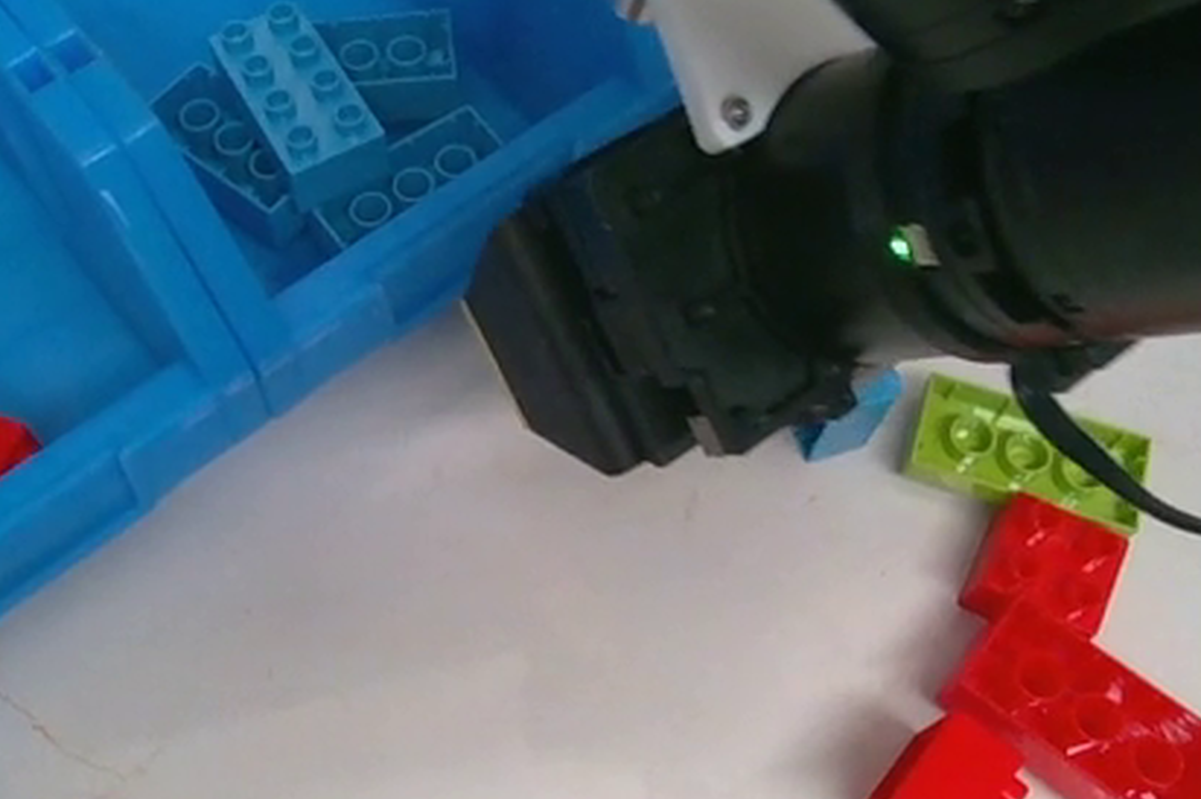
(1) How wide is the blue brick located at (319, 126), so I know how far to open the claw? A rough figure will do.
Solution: 0.03 meters
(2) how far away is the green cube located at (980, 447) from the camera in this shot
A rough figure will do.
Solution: 0.33 meters
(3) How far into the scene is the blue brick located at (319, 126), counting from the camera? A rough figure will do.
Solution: 0.34 meters
